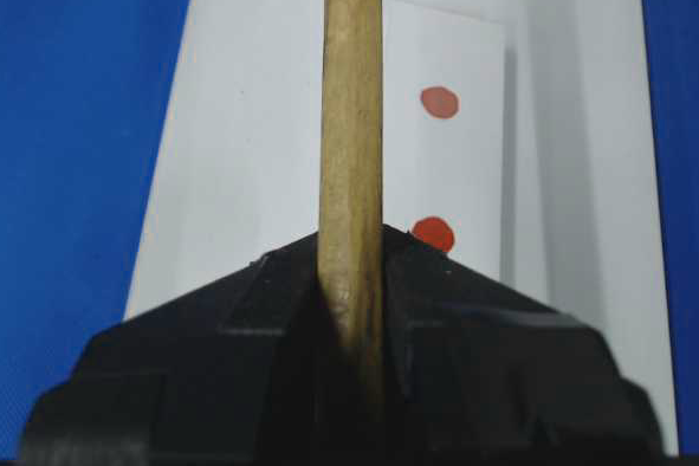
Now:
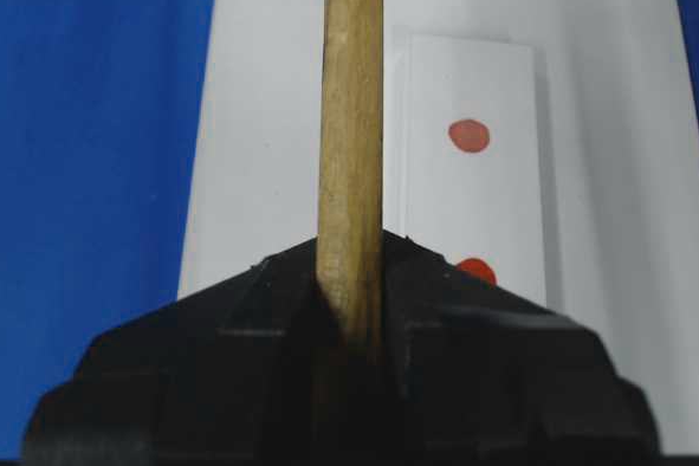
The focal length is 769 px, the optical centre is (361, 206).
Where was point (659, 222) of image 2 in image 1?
[611, 200]
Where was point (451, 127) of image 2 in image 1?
[422, 92]
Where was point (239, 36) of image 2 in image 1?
out of view
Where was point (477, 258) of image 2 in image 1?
[438, 217]
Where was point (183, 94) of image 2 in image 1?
[160, 37]
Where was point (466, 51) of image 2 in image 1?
[441, 22]
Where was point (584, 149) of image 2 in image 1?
[546, 126]
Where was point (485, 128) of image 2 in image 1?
[455, 96]
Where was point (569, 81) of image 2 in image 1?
[536, 60]
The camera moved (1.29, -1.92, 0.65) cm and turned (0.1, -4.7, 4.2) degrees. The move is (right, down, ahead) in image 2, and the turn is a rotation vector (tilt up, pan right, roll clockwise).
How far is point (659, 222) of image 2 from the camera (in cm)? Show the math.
Match in image 1: (611, 200)
Lens distortion: small
Without the rotation = (611, 200) rotated by (-0.1, 4.7, -4.2) degrees = (682, 180)
Parallax in y = 180 - 222 = -42 px
Pixels from centre = 180 - 206 = -26 px
Depth = (focal length · move down - pixels from centre · move ahead) / parallax = (769 · (-1.92) - (-26) · 0.65) / (-42) = (-1476.48 - (-16.9)) / (-42) = -1459.58 / (-42) = 34.8 cm
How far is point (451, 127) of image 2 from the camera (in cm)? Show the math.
Match in image 1: (422, 92)
Lens distortion: small
Without the rotation = (422, 92) rotated by (-0.1, 4.7, -4.2) degrees = (477, 86)
Parallax in y = 86 - 127 = -41 px
Pixels from centre = 86 - 206 = -120 px
Depth = (focal length · move down - pixels from centre · move ahead) / parallax = (769 · (-1.92) - (-120) · 0.65) / (-41) = (-1476.48 - (-78)) / (-41) = -1398.48 / (-41) = 34.1 cm
